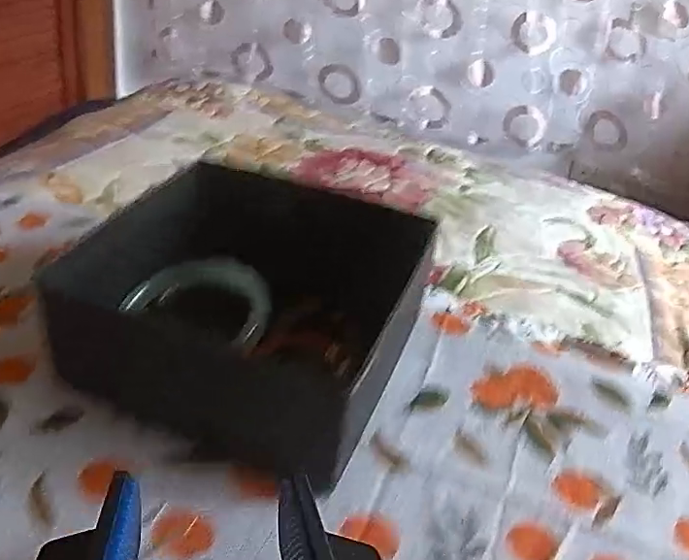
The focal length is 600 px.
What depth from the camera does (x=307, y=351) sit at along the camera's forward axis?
243mm

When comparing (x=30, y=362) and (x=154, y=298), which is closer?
(x=30, y=362)

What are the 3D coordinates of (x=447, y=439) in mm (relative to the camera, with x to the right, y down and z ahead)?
(44, 63, 237)

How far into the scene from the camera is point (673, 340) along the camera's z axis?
0.848 m

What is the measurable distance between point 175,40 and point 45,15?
1.077m

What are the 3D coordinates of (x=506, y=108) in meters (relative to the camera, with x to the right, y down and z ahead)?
(0.570, -0.586, 1.948)

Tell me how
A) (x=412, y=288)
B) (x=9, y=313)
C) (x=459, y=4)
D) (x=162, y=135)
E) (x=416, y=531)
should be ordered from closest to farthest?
(x=416, y=531)
(x=412, y=288)
(x=9, y=313)
(x=162, y=135)
(x=459, y=4)

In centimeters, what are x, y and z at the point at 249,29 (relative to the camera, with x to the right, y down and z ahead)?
(-30.3, -91.6, 202.8)

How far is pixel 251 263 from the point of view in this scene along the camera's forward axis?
0.992ft

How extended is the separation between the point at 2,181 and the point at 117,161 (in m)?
0.226

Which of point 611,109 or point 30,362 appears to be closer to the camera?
point 30,362

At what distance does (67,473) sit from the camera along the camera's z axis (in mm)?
193

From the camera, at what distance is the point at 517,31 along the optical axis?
1.806 metres

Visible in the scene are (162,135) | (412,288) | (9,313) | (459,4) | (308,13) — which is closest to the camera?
(412,288)

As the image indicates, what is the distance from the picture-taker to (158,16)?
2062mm

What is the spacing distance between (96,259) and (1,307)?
0.081m

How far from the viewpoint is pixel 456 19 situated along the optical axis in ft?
6.045

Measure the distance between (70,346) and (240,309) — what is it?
80 mm

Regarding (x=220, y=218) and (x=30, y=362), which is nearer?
(x=30, y=362)

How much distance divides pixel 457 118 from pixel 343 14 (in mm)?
525

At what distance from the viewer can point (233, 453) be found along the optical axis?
20.5cm

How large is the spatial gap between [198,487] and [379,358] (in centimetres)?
7.9

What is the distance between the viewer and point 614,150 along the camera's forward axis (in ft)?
6.155
